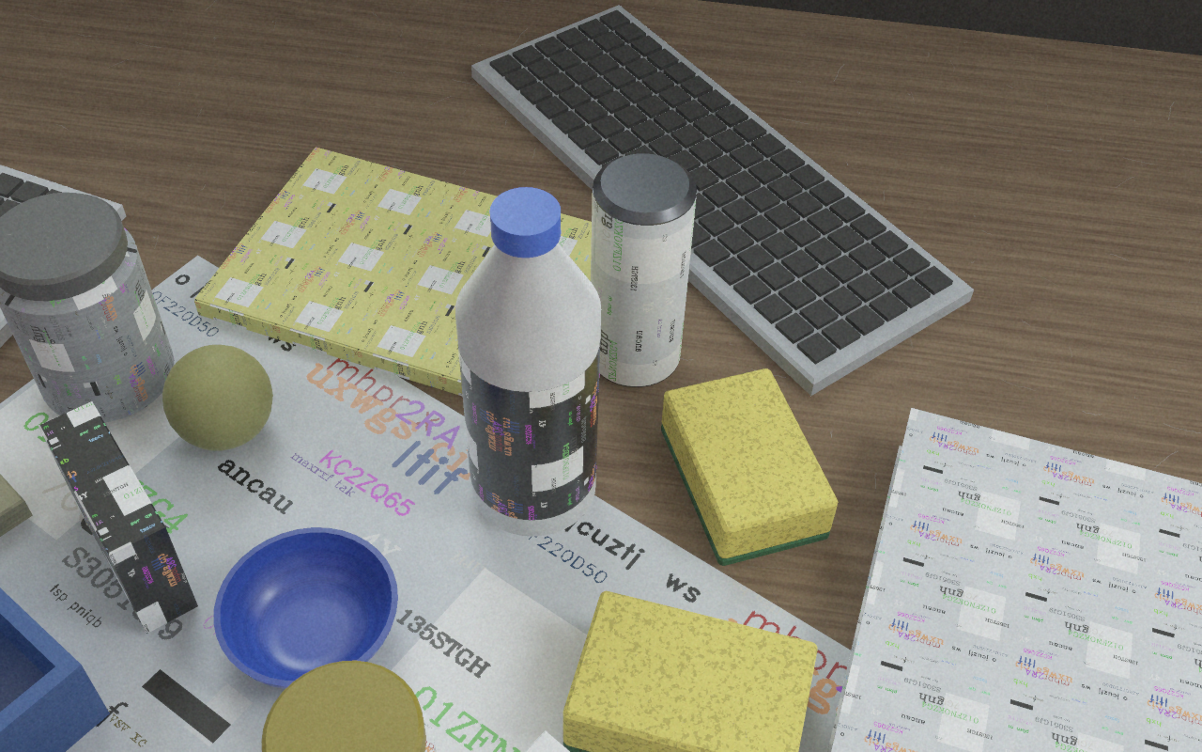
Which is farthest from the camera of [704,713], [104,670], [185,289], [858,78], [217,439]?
[858,78]

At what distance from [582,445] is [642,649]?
105mm

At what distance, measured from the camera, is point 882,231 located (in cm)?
82.1

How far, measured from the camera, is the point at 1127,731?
1.918 ft

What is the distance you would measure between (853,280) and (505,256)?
29.7 centimetres

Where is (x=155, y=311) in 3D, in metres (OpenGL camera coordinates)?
(-0.241, 0.035, -0.713)

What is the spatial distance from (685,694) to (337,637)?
0.174 m

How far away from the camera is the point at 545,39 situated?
94.5 cm

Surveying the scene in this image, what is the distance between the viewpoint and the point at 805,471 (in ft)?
2.220

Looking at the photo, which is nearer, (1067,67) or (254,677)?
(254,677)

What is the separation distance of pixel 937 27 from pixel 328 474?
22.83 inches

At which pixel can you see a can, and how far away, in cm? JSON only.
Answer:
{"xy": [641, 265], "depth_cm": 67.5}

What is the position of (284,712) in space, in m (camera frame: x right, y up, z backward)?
(-0.123, -0.130, -0.510)

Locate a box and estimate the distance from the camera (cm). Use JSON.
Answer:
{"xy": [119, 516], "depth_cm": 60.2}

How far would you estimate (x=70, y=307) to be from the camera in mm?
656

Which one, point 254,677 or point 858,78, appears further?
point 858,78

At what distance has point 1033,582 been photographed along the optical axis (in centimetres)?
63.4

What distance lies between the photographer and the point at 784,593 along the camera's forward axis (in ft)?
2.191

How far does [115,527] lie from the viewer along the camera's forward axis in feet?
1.963
